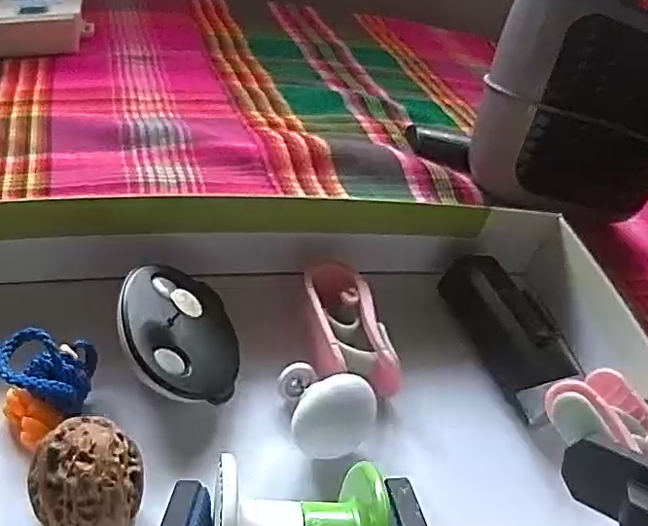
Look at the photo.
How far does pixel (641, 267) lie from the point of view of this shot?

30.7 cm

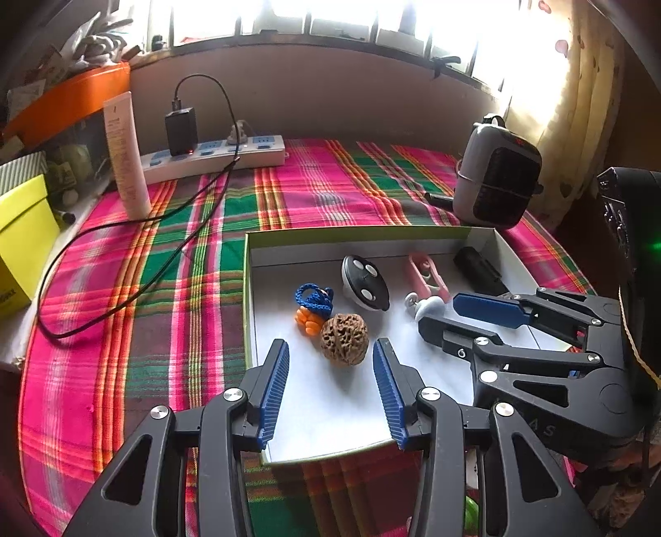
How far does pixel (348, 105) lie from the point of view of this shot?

44.7 cm

